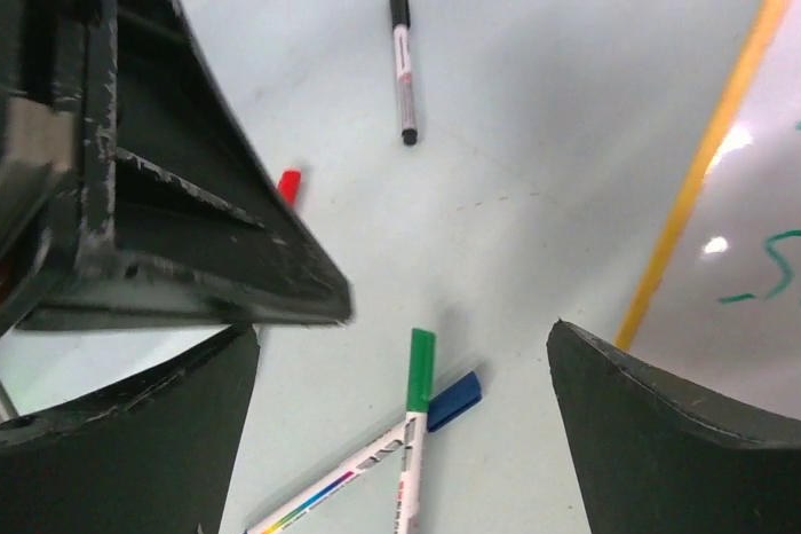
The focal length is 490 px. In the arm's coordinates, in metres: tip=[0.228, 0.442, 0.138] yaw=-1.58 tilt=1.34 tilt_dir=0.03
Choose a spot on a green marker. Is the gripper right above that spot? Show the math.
Green marker: at (423, 338)
Where the gripper would land: (431, 404)
Offset right in the picture: about -0.002 m
Offset up in the picture: about 0.030 m
Picture right, in the arm's axes = (cos(yaw), sin(yaw)) = (cos(-1.58), sin(-1.58)) = (-0.009, -1.000)
Picture up, in the arm's axes = (-sin(yaw), cos(yaw)) = (1.000, -0.009)
Move = offset right * picture right + offset up * picture up = -0.002 * (-0.009, -1.000) + 0.030 * (1.000, -0.009) = (0.030, 0.002) m
Goal = tip + move = (0.228, 0.442) + (0.030, 0.002) = (0.258, 0.444) m
Distance to move = sqrt(0.030^2 + 0.002^2) = 0.030 m
Lined up (within 0.02 m)? 0.030 >= 0.02, so no
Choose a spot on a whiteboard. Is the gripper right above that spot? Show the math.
Whiteboard: at (763, 323)
Where the gripper would land: (431, 404)
Offset right in the picture: about 0.127 m
Offset up in the picture: about 0.013 m
Picture right, in the arm's axes = (cos(yaw), sin(yaw)) = (cos(-1.58), sin(-1.58)) = (-0.009, -1.000)
Picture up, in the arm's axes = (-sin(yaw), cos(yaw)) = (1.000, -0.009)
Move = offset right * picture right + offset up * picture up = 0.127 * (-0.009, -1.000) + 0.013 * (1.000, -0.009) = (0.012, -0.127) m
Goal = tip + move = (0.228, 0.442) + (0.012, -0.127) = (0.240, 0.315) m
Distance to move = sqrt(0.012^2 + (-0.127)^2) = 0.128 m
Lined up (within 0.02 m)? 0.128 >= 0.02, so no
